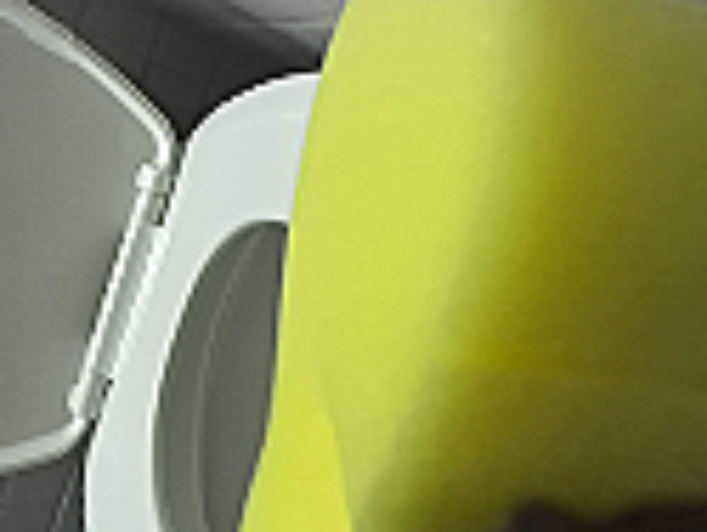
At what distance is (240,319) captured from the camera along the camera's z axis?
43.0 cm

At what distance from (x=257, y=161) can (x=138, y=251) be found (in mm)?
147

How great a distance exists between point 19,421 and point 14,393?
0.080 feet

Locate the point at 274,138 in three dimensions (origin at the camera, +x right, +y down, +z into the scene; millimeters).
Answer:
(-48, -78, 306)

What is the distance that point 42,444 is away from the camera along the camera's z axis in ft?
1.358

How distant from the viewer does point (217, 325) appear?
0.413m

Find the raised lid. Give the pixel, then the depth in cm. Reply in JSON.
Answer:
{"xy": [14, 229], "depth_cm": 38.7}

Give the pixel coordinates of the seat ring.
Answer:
[217,200]

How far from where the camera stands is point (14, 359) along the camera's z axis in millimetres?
402

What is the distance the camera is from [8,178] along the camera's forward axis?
0.378m

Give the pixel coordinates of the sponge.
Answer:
(551, 285)

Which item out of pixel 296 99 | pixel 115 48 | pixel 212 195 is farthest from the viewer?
pixel 115 48

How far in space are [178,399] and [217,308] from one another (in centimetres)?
7.6

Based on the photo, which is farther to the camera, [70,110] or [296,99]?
[70,110]

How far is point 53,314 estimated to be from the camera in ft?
1.336

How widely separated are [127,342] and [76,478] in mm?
522

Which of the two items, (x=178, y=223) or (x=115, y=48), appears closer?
(x=178, y=223)

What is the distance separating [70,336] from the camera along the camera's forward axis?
16.30 inches

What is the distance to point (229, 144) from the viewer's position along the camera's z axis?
0.347 metres

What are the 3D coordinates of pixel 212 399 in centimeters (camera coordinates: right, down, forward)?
(-12.0, 11.4, 42.7)
